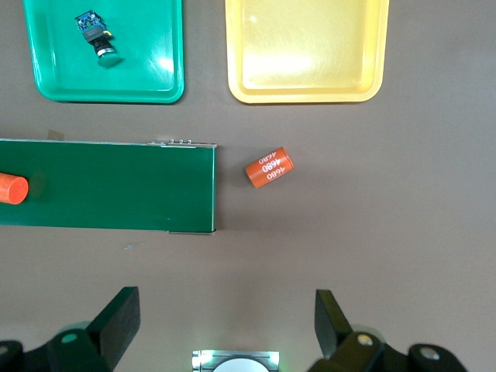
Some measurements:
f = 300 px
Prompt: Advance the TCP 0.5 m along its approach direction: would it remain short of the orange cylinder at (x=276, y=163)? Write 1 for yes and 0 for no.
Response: 0

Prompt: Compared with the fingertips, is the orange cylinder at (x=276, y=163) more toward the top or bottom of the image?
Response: top

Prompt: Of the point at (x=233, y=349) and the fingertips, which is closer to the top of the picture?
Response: the fingertips

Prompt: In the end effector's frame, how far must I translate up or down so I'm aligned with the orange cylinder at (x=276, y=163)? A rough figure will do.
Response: up 6 cm

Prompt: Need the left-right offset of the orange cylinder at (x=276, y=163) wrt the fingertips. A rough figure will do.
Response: right 6 cm

